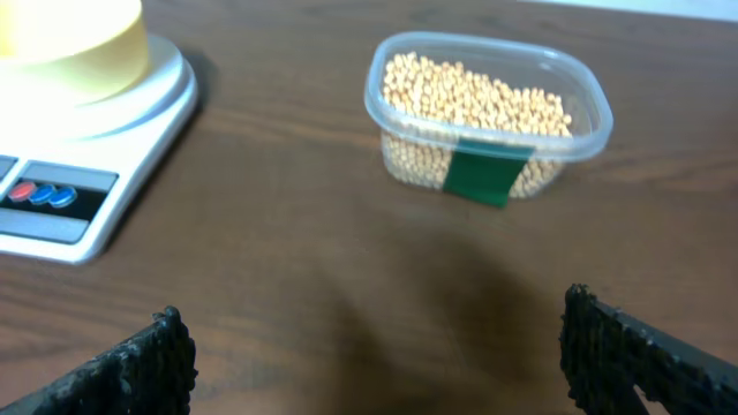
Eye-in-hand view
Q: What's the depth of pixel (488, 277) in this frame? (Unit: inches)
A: 9.6 in.
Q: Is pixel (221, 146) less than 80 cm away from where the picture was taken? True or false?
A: True.
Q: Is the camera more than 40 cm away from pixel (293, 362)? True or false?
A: False.
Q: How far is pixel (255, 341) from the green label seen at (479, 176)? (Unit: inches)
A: 6.9 in.
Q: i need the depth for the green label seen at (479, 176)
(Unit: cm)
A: 25.6 cm.
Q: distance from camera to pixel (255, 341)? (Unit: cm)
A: 21.1 cm.
